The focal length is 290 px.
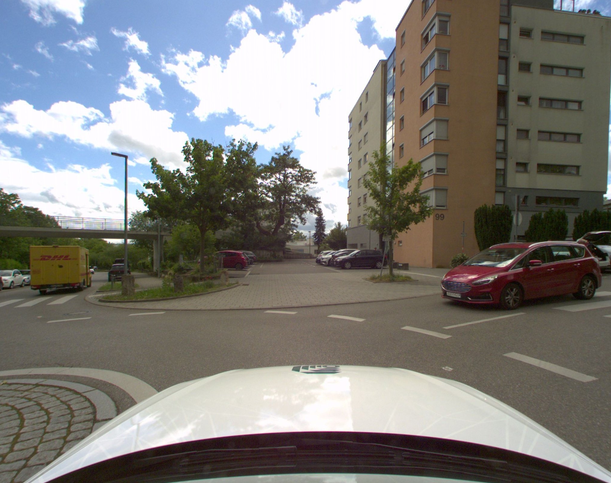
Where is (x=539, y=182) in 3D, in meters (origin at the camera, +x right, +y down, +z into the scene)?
(19.61, -4.82, 24.23)

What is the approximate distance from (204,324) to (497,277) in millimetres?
7168

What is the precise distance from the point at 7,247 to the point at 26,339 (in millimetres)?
46060

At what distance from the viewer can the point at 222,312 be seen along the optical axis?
27.7 feet

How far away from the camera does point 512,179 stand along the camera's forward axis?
24.0 meters

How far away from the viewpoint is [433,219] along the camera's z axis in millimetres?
23053

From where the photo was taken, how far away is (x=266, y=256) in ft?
131

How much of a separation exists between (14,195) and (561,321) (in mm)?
56072

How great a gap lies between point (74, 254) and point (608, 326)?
21.8m

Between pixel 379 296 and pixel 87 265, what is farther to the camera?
pixel 87 265

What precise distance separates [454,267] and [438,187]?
54.9 ft

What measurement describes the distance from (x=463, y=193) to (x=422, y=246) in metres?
5.22

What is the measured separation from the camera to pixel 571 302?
7458 millimetres

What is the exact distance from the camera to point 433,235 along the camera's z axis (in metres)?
23.0

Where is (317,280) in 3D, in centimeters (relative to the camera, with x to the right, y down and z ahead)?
(66, 203, 1530)

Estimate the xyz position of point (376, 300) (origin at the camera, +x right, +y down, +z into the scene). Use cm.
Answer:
(221, 182, 898)

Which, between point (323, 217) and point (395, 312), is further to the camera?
point (323, 217)

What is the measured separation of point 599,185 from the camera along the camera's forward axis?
24.9 metres

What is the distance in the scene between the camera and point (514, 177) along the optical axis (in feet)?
78.6

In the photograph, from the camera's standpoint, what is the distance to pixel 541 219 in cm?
1945

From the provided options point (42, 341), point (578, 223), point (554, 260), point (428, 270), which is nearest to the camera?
point (42, 341)

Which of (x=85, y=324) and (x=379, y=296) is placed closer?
(x=85, y=324)

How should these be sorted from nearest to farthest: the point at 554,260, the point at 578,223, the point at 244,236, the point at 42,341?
the point at 42,341 → the point at 554,260 → the point at 578,223 → the point at 244,236
